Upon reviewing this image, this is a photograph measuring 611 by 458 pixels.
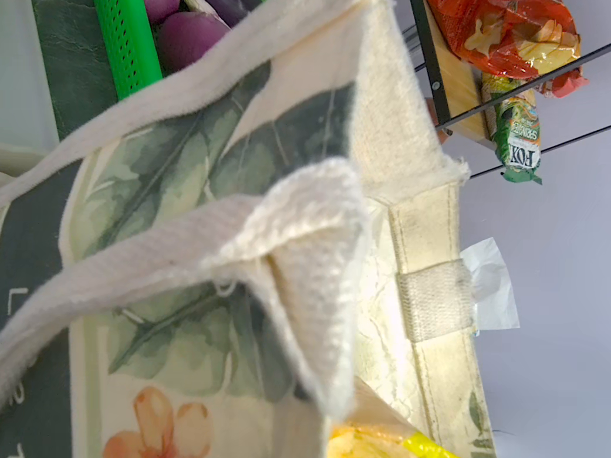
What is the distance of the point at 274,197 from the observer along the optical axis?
69 millimetres

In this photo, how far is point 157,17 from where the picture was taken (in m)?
0.339

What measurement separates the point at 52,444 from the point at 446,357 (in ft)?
0.666

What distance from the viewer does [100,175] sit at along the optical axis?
0.406 feet

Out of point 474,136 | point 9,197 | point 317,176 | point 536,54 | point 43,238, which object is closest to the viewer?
point 317,176

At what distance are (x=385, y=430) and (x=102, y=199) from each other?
4.96 inches

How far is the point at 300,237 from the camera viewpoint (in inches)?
2.67

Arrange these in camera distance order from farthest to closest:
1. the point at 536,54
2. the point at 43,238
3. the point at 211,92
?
the point at 536,54 → the point at 43,238 → the point at 211,92

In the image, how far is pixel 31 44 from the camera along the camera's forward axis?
0.932 ft

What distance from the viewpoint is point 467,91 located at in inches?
18.74

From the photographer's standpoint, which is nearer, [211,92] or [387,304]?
[211,92]

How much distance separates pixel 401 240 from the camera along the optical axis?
23.4 cm

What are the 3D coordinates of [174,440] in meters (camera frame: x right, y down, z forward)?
(-0.033, 0.051, 0.094)

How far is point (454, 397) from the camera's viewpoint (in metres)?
0.232

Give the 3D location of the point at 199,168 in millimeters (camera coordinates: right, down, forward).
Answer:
(-27, -14, 99)

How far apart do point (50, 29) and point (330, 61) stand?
0.326 m

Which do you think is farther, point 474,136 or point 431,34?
point 474,136

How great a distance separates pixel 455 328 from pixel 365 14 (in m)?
0.197

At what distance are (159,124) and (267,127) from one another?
0.047m

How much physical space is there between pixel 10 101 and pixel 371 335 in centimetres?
28.2

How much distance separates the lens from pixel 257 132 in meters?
0.085

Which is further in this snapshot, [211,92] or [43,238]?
[43,238]

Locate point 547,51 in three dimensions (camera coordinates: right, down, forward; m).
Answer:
(0.219, -0.150, 0.405)
